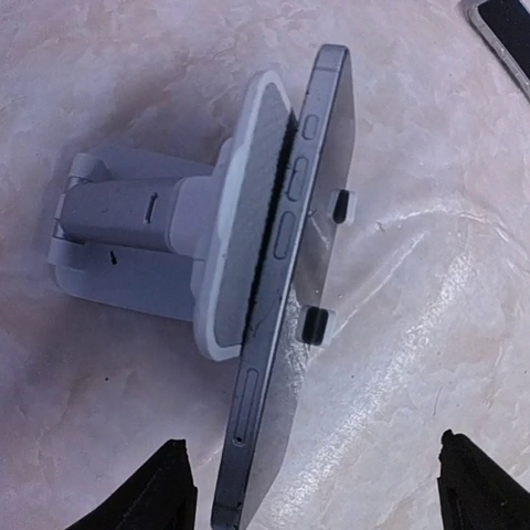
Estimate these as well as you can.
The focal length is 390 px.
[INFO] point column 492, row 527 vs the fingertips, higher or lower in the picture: Lower.
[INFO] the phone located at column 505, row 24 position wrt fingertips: Right: 0.144 m, up: 0.148 m and forward: 0.220 m.
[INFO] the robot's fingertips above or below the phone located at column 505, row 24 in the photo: Below.
